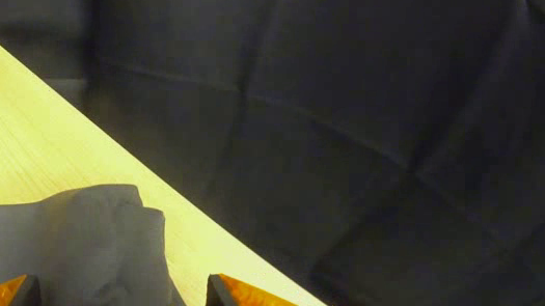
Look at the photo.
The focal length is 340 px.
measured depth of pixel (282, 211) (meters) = 0.608
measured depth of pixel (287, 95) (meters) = 0.487
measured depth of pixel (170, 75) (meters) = 0.506
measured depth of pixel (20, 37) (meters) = 0.403
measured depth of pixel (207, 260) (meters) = 0.195
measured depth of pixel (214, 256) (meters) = 0.199
